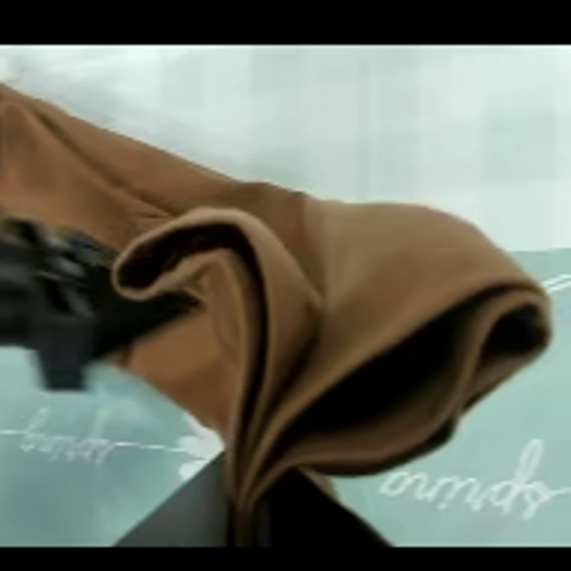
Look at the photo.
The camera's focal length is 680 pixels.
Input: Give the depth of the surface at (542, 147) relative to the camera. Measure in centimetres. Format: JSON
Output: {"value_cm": 41.3}
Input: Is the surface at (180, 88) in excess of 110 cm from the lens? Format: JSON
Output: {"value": false}
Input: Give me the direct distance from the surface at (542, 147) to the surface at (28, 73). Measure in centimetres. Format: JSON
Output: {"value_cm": 42.3}
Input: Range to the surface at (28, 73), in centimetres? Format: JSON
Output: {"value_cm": 59.3}
